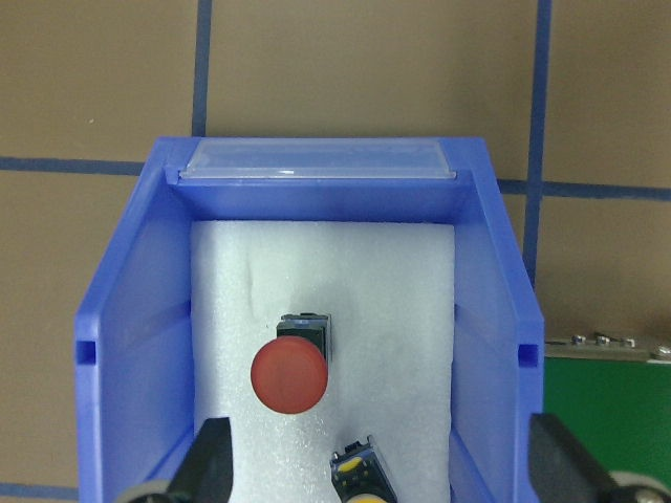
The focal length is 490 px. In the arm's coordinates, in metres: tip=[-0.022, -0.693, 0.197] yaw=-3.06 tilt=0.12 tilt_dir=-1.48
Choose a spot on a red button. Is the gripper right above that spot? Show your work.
Red button: at (289, 372)
Spot straight below the gripper: (360, 343)
Error right in the picture ≈ -0.037 m
Error up in the picture ≈ 0.000 m
Picture right, in the arm's axes = (cos(yaw), sin(yaw)) = (cos(-3.06), sin(-3.06)) = (-0.997, -0.082)
Picture up, in the arm's axes = (-sin(yaw), cos(yaw)) = (0.082, -0.997)
Move = error right × picture right + error up × picture up = -0.037 × (-0.997, -0.082) + 0.000 × (0.082, -0.997) = (0.037, 0.003) m
Target = tip + move = (-0.022, -0.693) + (0.037, 0.003) = (0.015, -0.690) m
Length of the move = √(0.037² + 0.003²) = 0.037 m
Lined up (within 0.02 m)? 0.037 ≥ 0.02, so no
